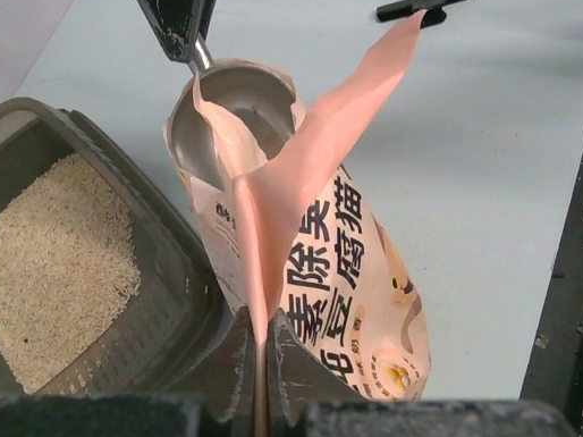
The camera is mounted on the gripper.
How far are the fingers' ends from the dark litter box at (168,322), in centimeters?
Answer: 22
